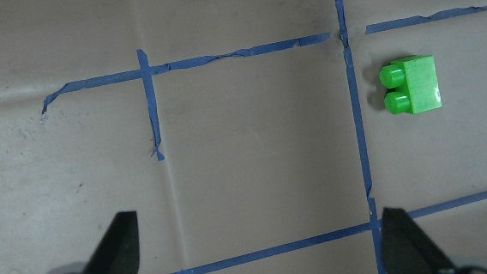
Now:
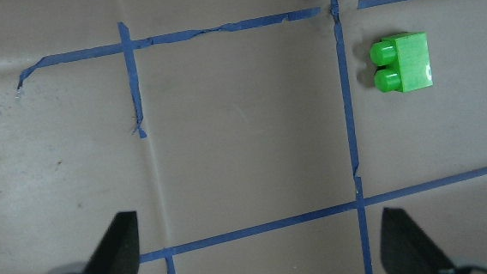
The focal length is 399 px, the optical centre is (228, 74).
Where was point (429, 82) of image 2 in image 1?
[439, 104]
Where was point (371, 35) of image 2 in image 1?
[380, 59]
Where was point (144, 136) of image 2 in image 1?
[162, 158]
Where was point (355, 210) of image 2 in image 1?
[369, 232]
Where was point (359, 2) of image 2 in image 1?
[367, 27]
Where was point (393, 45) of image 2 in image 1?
[401, 69]
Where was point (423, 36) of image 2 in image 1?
[431, 59]
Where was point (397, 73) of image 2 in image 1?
[406, 95]
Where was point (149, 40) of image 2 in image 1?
[167, 66]
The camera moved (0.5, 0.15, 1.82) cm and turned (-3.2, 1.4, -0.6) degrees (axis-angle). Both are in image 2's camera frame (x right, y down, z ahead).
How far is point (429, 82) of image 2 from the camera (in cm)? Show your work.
Match in image 1: (439, 104)
Lens distortion: small
Corrected for the turn = (439, 104) rotated by (3.2, -1.4, 0.6) degrees = (426, 84)
Shift in x = 426 - 429 = -3 px, too small to triangulate
Estimated depth ≈ 45.3 cm
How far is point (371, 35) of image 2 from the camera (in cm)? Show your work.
Match in image 1: (380, 59)
Lens distortion: small
Corrected for the turn = (380, 59) rotated by (3.2, -1.4, 0.6) degrees = (370, 38)
Shift in y = 38 - 35 = 3 px, too small to triangulate
Estimated depth ≈ 47.3 cm
